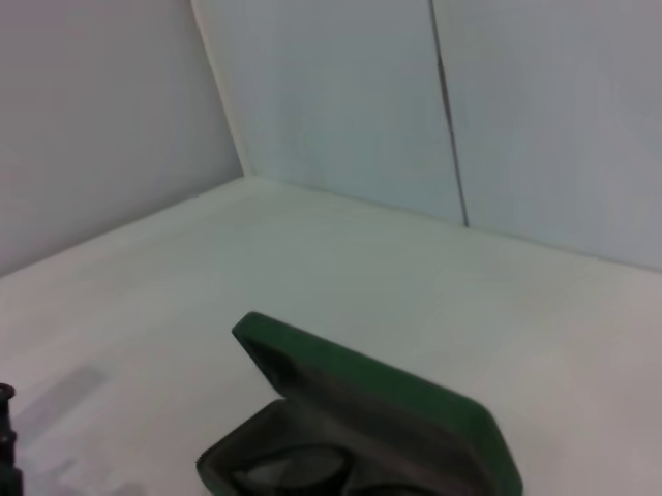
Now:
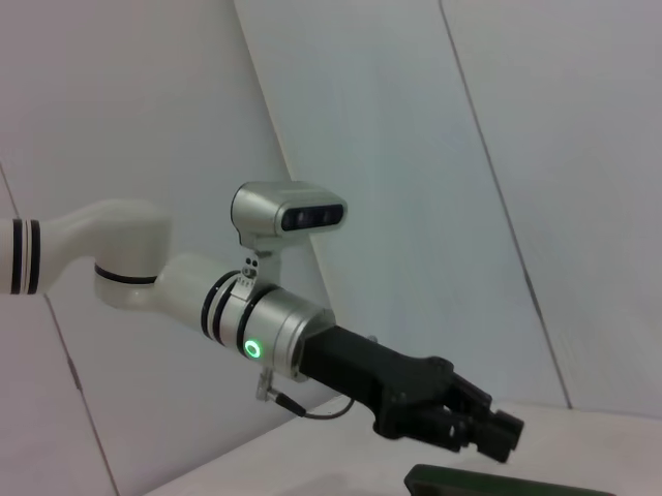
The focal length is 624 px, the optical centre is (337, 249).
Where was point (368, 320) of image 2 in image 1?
[256, 111]
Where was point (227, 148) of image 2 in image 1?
out of view
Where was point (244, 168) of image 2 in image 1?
out of view
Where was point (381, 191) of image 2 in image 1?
out of view
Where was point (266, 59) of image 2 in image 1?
out of view
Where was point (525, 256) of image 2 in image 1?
[443, 47]
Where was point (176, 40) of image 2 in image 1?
out of view
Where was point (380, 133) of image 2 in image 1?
out of view
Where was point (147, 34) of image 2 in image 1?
out of view
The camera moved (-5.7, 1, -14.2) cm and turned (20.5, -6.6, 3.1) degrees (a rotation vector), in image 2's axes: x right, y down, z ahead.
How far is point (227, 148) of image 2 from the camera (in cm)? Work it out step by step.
In image 1: out of view, so can't triangulate
Depth by eye ≈ 95.5 cm
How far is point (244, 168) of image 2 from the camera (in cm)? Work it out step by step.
In image 1: out of view, so can't triangulate
Depth by eye ≈ 96.6 cm
